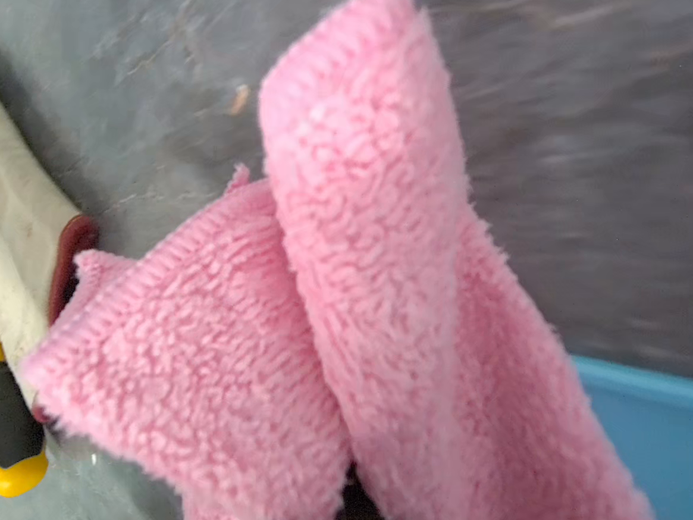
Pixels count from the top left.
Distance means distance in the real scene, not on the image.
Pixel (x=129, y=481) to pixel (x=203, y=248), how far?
0.165m
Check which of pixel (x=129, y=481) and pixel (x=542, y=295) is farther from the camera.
pixel (x=129, y=481)
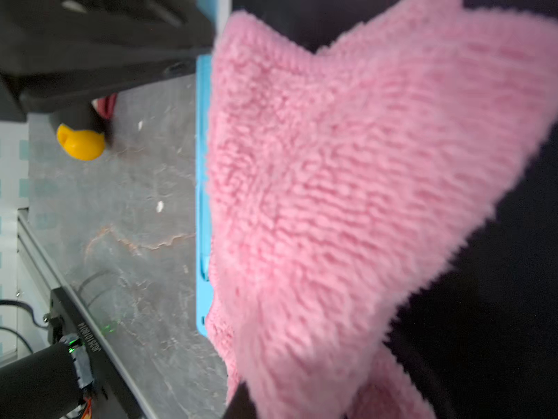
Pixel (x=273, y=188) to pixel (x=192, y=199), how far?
0.107m
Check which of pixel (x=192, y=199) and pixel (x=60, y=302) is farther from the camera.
pixel (x=60, y=302)
